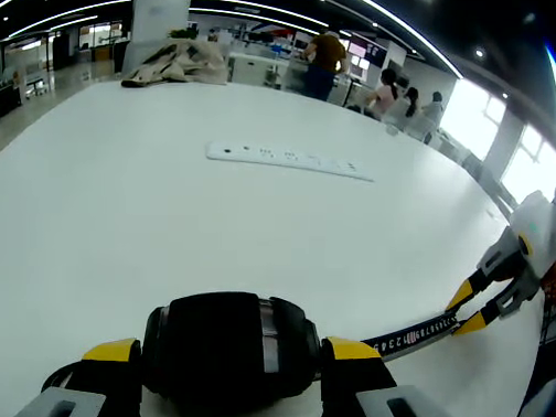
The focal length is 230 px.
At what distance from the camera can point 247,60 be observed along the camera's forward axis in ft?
8.71

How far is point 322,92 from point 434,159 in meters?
2.24

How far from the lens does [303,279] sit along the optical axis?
202 millimetres

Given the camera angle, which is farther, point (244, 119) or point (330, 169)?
point (244, 119)

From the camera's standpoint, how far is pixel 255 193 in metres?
0.28

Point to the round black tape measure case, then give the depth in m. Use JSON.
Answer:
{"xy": [223, 328], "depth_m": 0.069}

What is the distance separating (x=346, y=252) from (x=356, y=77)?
3881mm

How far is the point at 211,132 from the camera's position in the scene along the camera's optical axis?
14.97 inches

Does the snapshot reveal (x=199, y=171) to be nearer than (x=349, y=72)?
Yes

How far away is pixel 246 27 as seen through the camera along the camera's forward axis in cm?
421.9

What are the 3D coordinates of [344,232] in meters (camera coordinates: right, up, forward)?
(0.080, -0.027, 0.272)

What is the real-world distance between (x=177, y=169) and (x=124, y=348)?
0.24m

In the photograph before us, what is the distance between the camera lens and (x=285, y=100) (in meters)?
0.71

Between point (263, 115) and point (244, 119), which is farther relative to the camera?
point (263, 115)

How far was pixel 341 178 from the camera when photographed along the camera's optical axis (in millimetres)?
379

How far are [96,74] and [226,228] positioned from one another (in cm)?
564.1

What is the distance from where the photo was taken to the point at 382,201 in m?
0.37

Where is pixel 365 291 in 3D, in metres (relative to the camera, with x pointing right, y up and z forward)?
(0.090, -0.080, 0.212)
